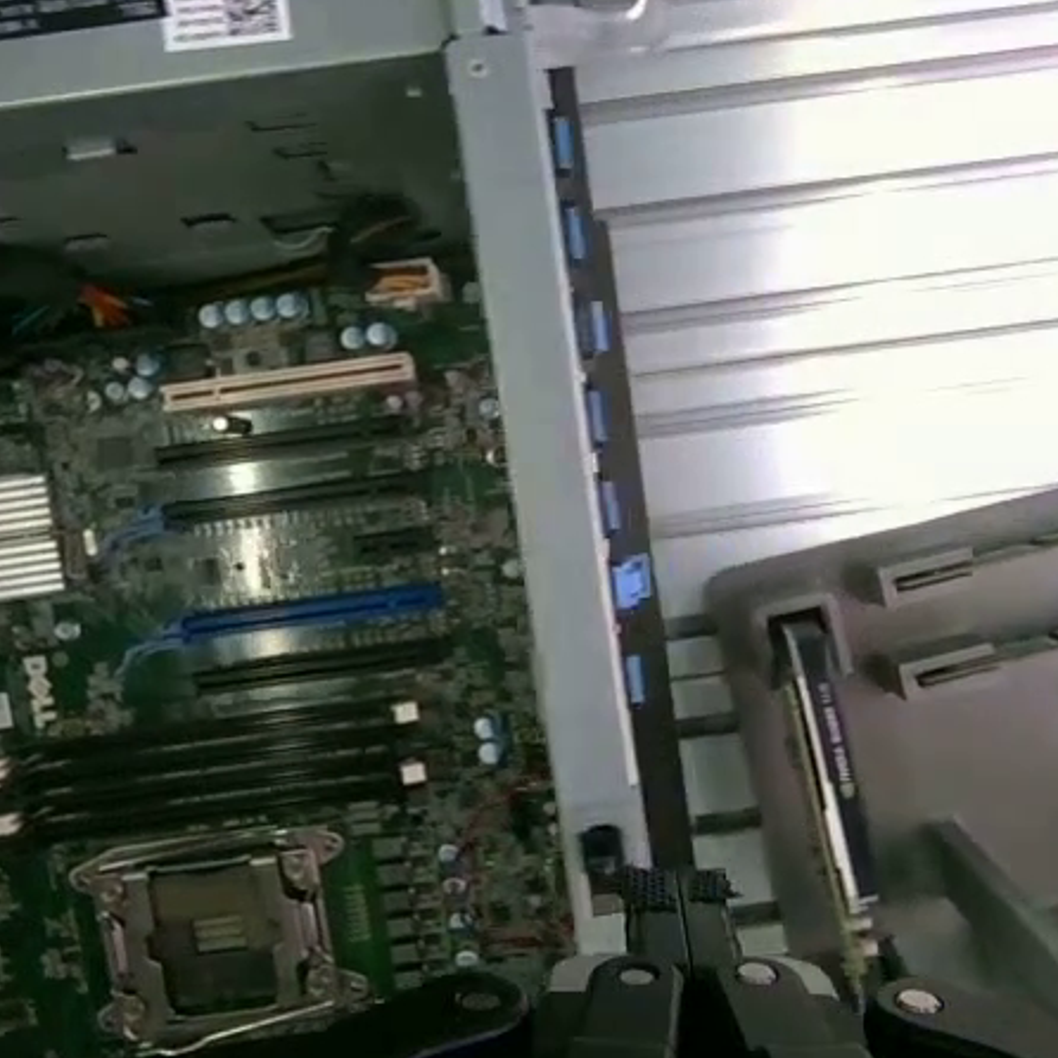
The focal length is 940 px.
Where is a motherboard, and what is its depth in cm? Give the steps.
Position in the image: (212, 776)
Edges: (129, 329), (225, 1039)
Size in the image = sqrt((225 - 129)^2 + (1039 - 329)^2) = 716 px
Real size: about 26.5 cm
Depth = focal length * real size / size in the image = 940 * 26.5 / 716 = 34.8 cm
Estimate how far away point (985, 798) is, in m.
0.365
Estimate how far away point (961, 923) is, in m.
0.369
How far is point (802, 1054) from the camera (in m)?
0.088
